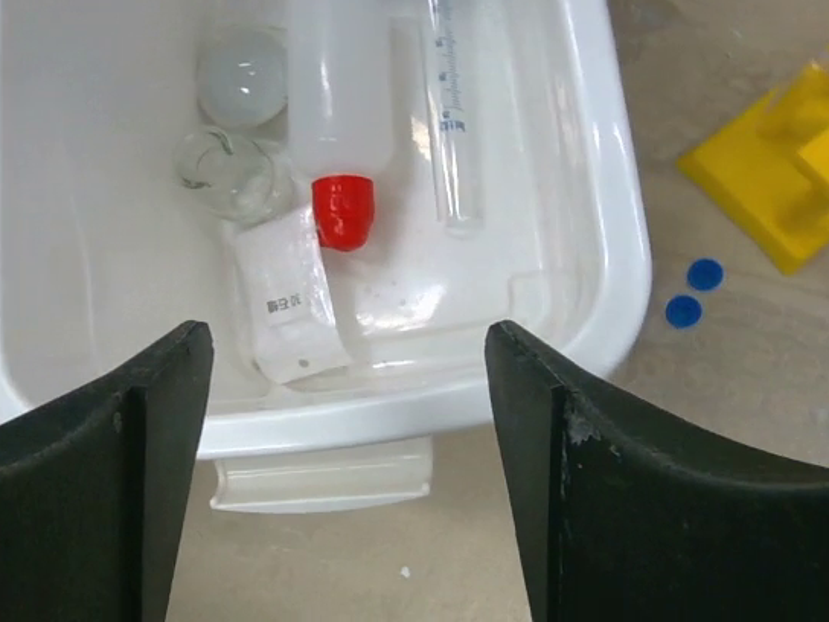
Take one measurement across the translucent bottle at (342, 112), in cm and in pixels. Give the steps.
Real size ≈ 5.8 cm
Edges: (288, 112), (392, 112)
Apparent size = 392 - 288 = 104 px
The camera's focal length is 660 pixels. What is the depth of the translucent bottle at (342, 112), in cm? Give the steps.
Distance = focal length × real size / apparent size = 660 × 5.8 / 104 = 36.8 cm
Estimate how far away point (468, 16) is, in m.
0.381
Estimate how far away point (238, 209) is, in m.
0.380
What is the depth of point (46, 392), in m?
0.241
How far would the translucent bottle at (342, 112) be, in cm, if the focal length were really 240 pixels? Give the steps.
Distance = focal length × real size / apparent size = 240 × 5.8 / 104 = 13.4 cm
